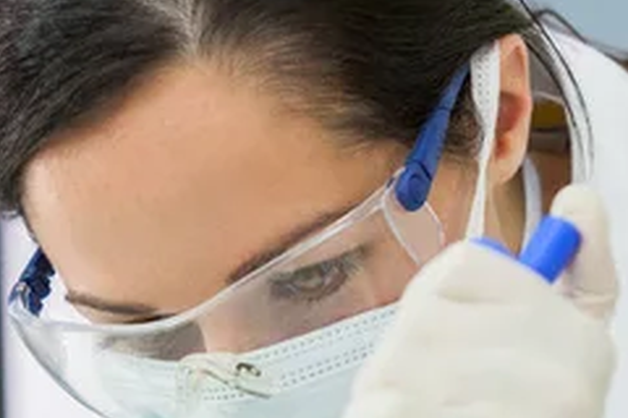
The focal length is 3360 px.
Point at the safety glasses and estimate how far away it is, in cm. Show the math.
Position in the image: (260, 296)
Endpoints: (45, 369), (438, 218)
Size in the image = √((438 - 45)² + (369 - 218)²) = 421 px
Physical size ≈ 12.9 cm
Depth = focal length × physical size / size in the image = 3360 × 12.9 / 421 = 103.0 cm
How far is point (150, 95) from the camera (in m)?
1.022
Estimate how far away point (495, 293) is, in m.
0.778
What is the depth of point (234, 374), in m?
1.036
